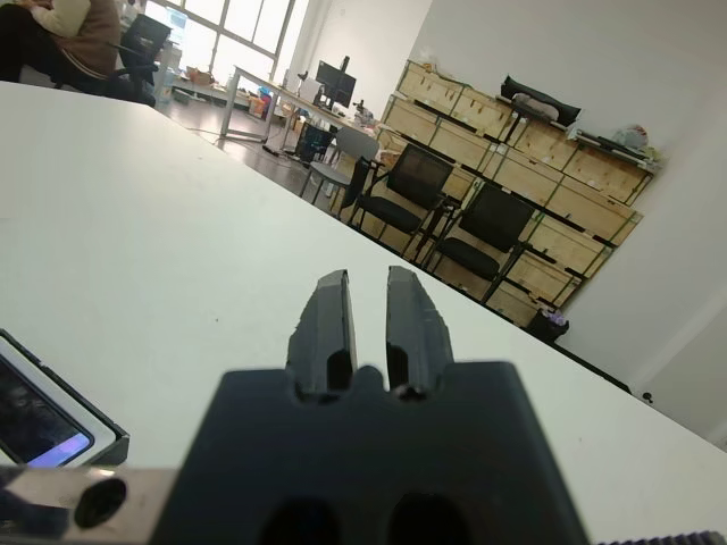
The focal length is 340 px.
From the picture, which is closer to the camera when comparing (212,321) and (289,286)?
(212,321)

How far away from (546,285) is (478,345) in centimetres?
266.1

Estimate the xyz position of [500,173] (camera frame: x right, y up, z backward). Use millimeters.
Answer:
(1041, 985, -2811)

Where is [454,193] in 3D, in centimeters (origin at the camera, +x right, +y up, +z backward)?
(71.6, 88.2, -304.2)

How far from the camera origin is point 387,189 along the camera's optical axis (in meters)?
2.934

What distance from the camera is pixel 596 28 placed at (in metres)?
2.590

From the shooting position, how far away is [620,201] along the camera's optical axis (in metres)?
2.661

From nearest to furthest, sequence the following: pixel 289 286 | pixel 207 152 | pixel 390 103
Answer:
pixel 289 286 → pixel 207 152 → pixel 390 103

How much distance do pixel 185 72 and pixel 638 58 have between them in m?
4.325

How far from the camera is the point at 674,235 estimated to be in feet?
7.936

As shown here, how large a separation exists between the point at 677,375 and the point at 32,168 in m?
3.345

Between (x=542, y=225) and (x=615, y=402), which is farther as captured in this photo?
(x=542, y=225)

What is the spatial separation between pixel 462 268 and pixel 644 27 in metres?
2.302

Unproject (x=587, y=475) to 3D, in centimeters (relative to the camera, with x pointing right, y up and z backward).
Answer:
(22.0, -19.1, -34.7)

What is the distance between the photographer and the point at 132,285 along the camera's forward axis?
0.968 feet

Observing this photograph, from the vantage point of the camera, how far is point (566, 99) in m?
2.790

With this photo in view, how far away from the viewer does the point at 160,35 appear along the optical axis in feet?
7.239

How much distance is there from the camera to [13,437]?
149 mm

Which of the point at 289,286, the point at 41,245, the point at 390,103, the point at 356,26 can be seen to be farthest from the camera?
the point at 356,26

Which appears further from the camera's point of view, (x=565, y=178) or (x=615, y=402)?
(x=565, y=178)

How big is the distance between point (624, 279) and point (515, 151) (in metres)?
1.320

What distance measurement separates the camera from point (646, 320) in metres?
2.498

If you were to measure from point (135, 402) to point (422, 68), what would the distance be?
3581 millimetres
